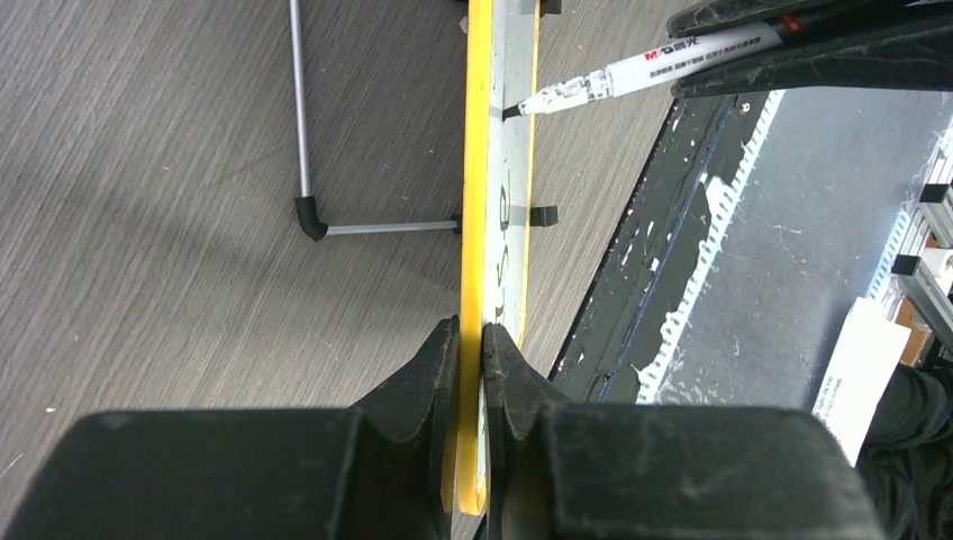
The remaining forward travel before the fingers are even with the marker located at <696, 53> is 5.5 centimetres.
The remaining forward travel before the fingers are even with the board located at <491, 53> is 3.4 centimetres.
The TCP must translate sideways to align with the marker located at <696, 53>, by 6.6 centimetres to the right.
